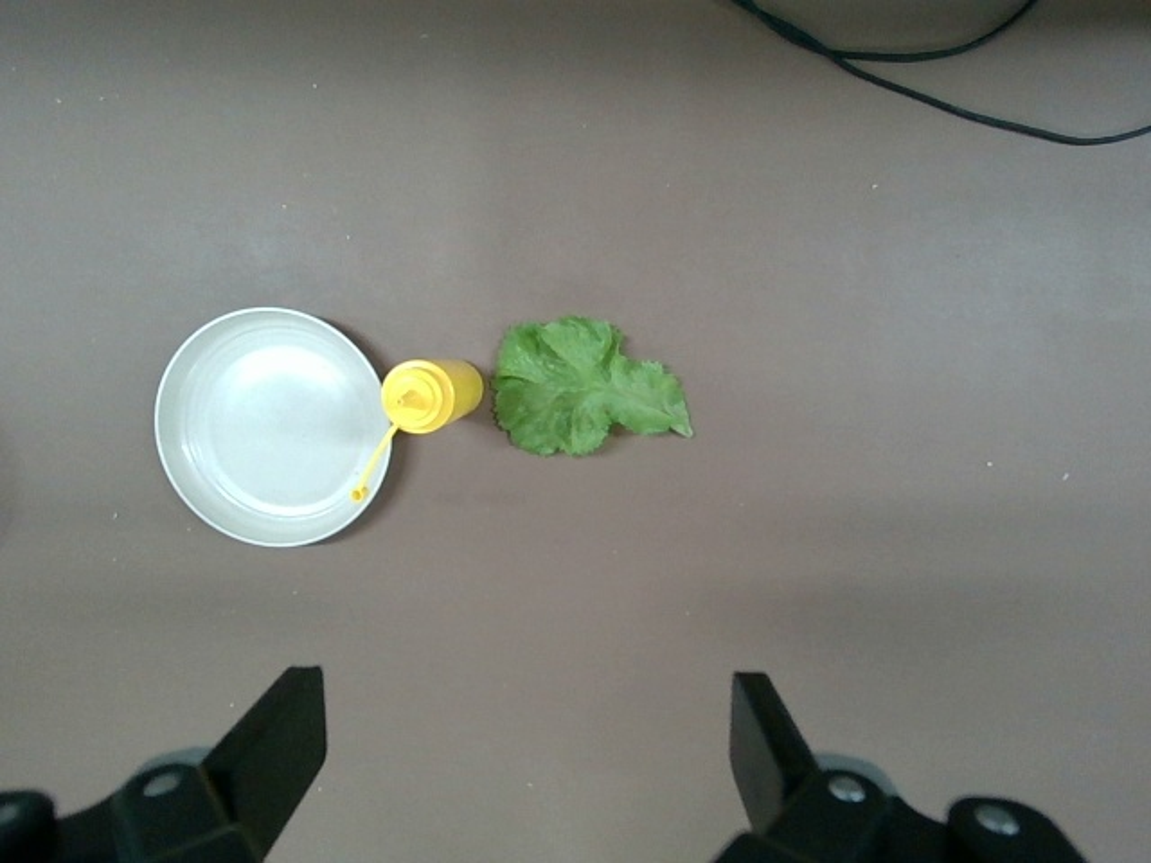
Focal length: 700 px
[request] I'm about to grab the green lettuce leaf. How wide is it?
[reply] Approximately 0.141 m
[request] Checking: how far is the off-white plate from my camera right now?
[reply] Approximately 0.585 m
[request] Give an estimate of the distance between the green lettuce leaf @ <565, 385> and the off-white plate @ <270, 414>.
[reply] Approximately 0.252 m
